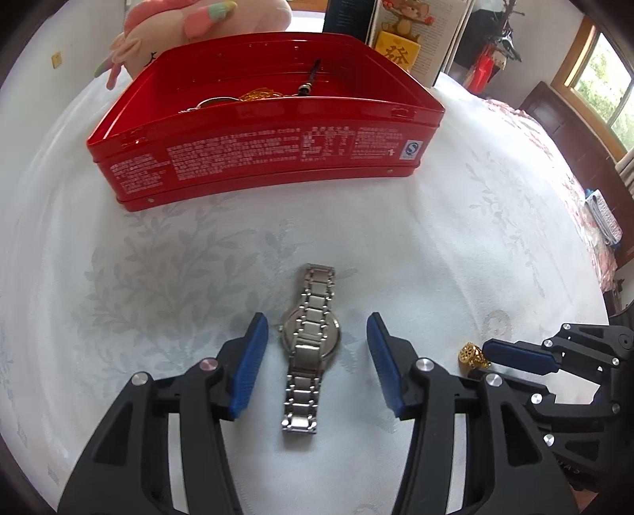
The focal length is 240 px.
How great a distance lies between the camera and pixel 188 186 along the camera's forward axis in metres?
0.143

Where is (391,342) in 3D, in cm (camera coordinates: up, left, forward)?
(-3.4, -3.0, 9.4)

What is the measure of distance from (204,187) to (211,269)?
0.195 ft

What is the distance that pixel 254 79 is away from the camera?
25.0 cm

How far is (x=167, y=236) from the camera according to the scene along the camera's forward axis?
0.138 meters

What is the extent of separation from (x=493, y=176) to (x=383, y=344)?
10.09 inches

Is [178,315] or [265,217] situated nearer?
[178,315]

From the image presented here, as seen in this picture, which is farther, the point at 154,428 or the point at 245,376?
the point at 245,376

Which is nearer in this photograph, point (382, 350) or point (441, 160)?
point (382, 350)

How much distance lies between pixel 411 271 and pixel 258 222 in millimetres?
102

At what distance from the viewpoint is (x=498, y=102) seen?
4.483 feet

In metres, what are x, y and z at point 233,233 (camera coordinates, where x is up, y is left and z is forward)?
(0.017, 0.053, 0.145)

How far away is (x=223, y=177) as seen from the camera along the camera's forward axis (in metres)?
0.146

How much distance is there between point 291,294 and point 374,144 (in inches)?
4.47

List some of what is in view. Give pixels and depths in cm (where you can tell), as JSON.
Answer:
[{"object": "pink plush toy", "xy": [197, 23]}, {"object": "silver metal watch", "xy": [310, 349], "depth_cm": 11.5}, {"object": "red open tin", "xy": [277, 158], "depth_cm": 14.5}]

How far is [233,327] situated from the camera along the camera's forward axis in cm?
12.0

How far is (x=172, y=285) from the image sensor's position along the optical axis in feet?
0.409

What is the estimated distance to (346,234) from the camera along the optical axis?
155 mm
